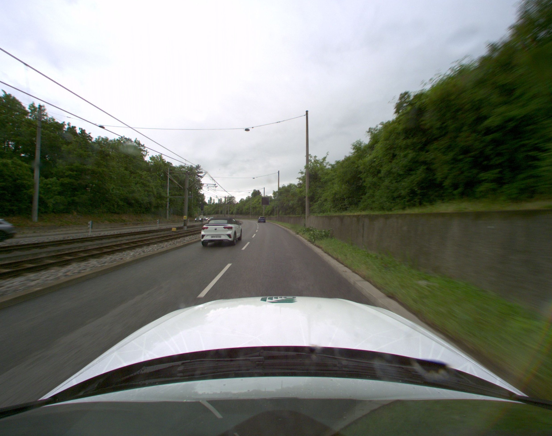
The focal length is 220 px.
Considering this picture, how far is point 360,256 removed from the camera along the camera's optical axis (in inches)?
253

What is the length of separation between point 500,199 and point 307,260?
5.28 meters

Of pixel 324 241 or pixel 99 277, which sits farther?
pixel 324 241

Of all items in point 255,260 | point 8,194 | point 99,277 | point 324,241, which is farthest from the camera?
point 8,194

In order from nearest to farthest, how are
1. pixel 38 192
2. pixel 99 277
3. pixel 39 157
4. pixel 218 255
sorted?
pixel 99 277
pixel 218 255
pixel 38 192
pixel 39 157

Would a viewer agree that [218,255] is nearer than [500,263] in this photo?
No

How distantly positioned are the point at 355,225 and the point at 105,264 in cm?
894

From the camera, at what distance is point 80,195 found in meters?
26.0

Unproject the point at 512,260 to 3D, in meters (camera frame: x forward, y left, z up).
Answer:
(3.21, -3.48, -0.61)

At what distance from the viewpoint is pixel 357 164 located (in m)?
10.7

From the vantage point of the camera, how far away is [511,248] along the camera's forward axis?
322cm

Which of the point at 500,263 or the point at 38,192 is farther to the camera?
the point at 38,192

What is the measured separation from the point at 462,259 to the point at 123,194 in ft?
130

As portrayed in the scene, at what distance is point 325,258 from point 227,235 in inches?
201

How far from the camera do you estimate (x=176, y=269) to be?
646 centimetres

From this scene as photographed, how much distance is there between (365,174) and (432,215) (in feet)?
17.9

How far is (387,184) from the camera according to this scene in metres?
7.85

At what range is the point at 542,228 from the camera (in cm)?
289

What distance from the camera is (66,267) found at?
6.72 meters

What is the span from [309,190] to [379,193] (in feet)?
39.3

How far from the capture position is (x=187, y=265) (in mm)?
6982

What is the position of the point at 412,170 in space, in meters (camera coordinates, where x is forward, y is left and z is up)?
(7.57, -4.79, 1.66)

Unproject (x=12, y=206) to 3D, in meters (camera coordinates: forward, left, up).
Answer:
(19.72, 24.06, 1.06)
